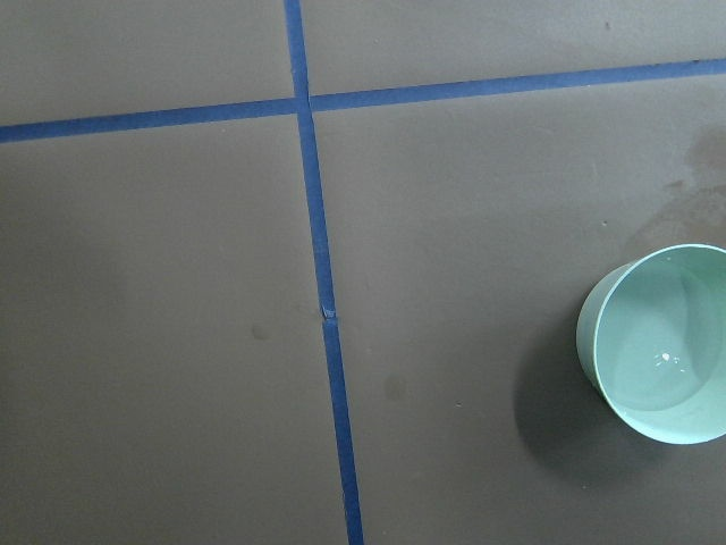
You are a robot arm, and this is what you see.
Input: I'd like the distance from the camera to the surface at (126, 424). In inches, please.
Output: 12.7
Input: Give the depth of the surface at (262, 228) relative to the camera. In inches, please.
Output: 12.9
Input: Guess how far the surface at (332, 25) is from the lens. In inches, please.
Output: 12.9
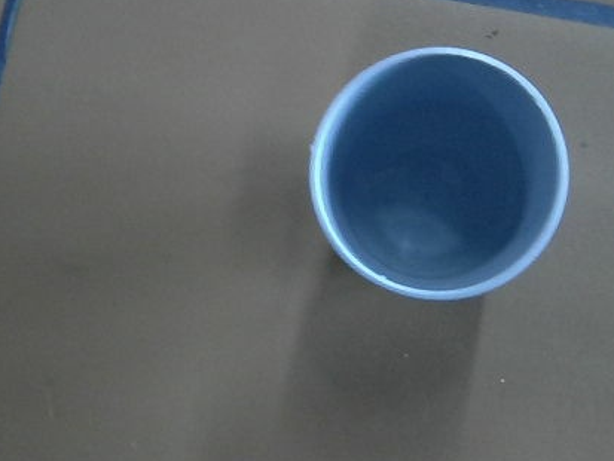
Input: I'd like the distance from the camera to the surface at (287, 84). In inches, please.
Output: 12.9
Input: Give the depth of the surface at (247, 268) relative to the camera. In inches, please.
Output: 12.8
Input: Guess how far the surface at (198, 48) is from the lens. In inches, please.
Output: 13.2
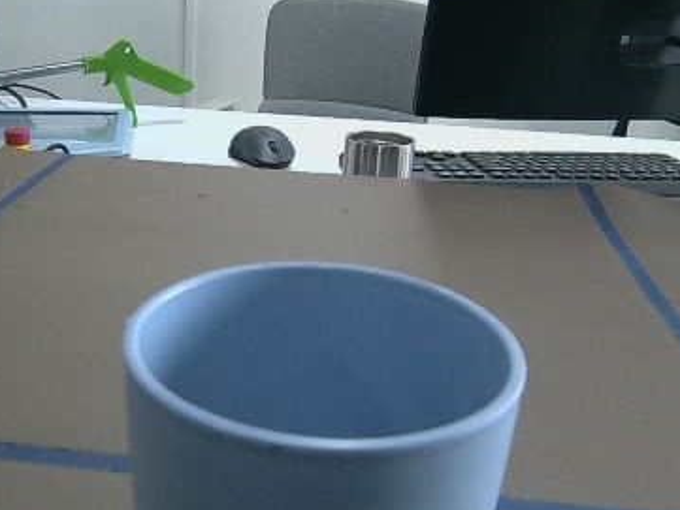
Input: I'd like the distance from the camera to the surface at (375, 206). In inches, please.
Output: 24.3
Input: Give the depth of the surface at (473, 405) relative to the camera. In inches, please.
Output: 7.5
Input: Guess how far the surface at (142, 174) is from the lens. In inches, please.
Output: 25.6
